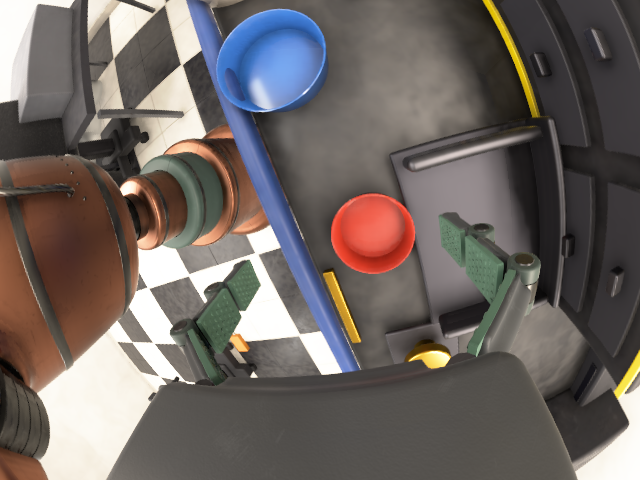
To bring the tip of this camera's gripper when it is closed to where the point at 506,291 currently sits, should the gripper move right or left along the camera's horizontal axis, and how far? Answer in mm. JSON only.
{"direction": "right", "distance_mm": 50}

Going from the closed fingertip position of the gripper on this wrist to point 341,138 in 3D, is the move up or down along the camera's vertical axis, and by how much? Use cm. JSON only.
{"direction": "up", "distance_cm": 12.3}

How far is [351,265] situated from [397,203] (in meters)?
0.086

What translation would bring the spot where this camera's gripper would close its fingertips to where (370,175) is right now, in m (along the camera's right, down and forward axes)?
(0.040, -0.082, 0.098)

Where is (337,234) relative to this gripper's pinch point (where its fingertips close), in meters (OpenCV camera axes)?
(0.003, -0.015, 0.108)

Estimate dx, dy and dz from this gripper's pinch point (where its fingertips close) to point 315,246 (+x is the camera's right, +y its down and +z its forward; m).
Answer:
(-0.023, -0.001, 0.144)

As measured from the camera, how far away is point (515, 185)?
0.217 metres

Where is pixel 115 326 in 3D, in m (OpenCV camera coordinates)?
(-2.600, 1.100, 2.202)

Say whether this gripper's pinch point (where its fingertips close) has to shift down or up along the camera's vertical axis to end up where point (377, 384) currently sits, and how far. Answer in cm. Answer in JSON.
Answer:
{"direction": "down", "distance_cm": 1.9}

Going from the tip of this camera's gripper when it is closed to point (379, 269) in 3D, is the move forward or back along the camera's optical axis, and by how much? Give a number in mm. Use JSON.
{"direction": "forward", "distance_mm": 101}

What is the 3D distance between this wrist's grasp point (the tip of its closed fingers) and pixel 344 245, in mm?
120

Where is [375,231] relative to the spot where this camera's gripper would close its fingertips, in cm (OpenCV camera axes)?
(4.8, -1.9, 11.2)

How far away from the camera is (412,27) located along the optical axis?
0.189 meters

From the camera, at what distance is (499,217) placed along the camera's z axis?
0.772ft

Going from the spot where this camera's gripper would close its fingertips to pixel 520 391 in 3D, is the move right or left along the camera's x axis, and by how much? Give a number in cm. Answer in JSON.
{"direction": "right", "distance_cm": 1.7}

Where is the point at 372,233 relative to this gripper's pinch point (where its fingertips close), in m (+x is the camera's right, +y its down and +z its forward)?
(0.045, -0.017, 0.113)

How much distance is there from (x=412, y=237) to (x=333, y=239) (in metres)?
0.085

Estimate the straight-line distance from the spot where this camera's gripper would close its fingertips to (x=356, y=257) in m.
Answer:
0.122

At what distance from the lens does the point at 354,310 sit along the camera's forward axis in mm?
339

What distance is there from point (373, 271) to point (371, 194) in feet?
0.286
